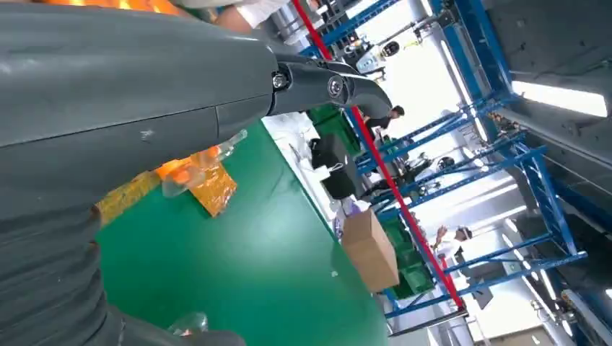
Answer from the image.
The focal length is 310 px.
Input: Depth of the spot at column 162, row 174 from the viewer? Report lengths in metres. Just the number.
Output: 0.459
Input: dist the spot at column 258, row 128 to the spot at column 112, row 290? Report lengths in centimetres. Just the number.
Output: 57.3
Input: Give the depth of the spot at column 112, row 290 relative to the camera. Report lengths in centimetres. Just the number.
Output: 33.3
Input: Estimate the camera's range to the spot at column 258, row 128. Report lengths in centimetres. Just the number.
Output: 84.3
